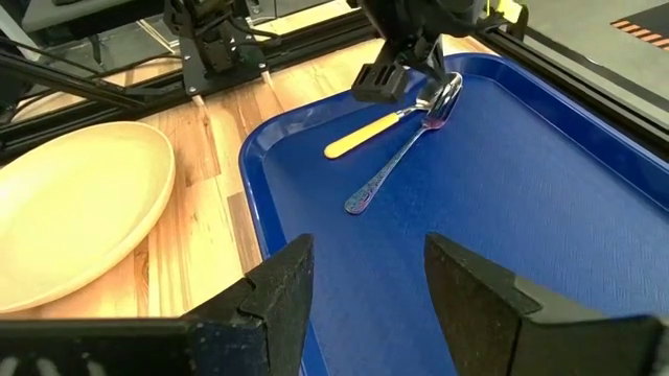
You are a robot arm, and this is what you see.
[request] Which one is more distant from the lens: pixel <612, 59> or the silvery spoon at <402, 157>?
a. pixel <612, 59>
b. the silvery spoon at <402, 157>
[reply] a.
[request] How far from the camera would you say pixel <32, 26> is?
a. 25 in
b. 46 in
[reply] a.
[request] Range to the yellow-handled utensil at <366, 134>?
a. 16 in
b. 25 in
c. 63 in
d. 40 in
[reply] a.
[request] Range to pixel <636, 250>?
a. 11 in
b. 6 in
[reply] a.
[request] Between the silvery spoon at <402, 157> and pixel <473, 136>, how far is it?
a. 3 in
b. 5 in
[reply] a.
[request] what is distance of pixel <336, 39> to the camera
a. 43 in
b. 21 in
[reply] b.
